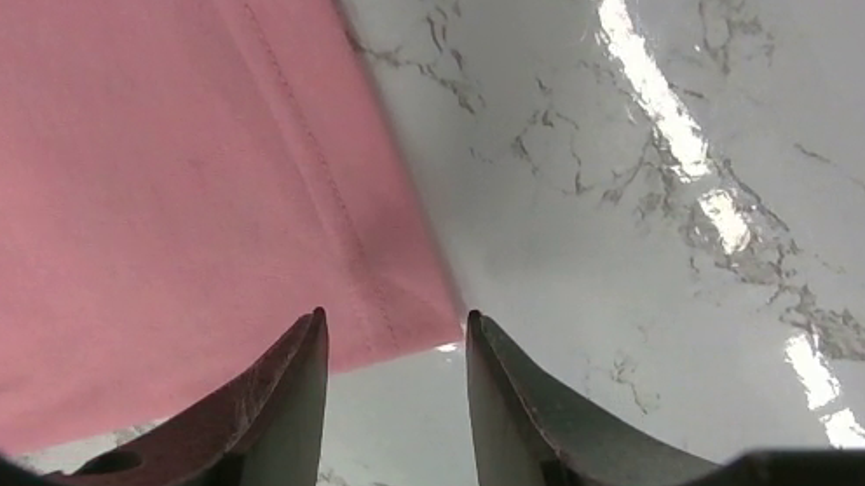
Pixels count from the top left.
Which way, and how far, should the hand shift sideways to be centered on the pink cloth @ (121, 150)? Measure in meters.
Left: 0.066 meters
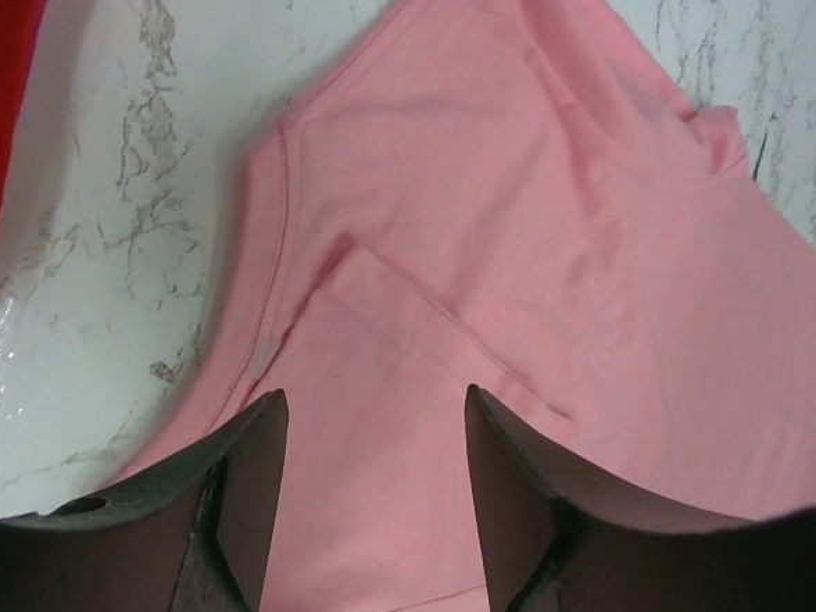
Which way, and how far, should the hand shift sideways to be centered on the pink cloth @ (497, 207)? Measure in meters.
Right: 0.056 meters
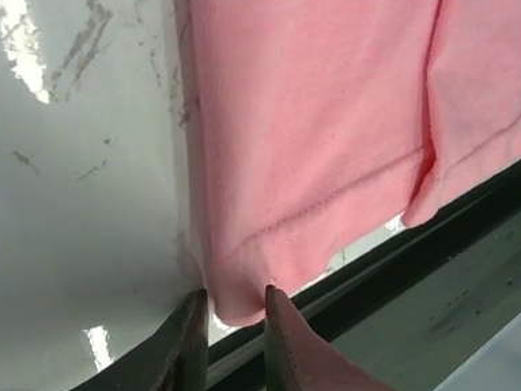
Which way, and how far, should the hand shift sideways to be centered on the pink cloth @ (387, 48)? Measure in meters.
Right: 0.042 meters
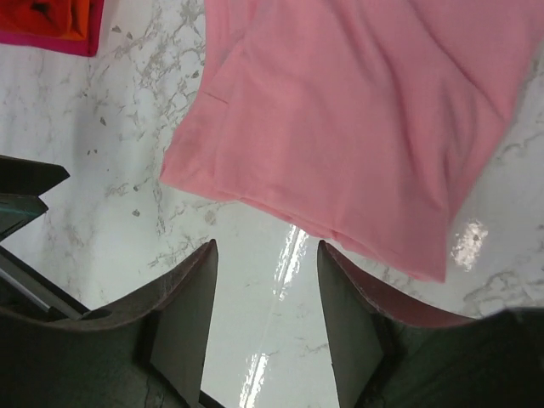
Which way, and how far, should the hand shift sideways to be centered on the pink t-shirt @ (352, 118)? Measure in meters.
Right: 0.057 meters
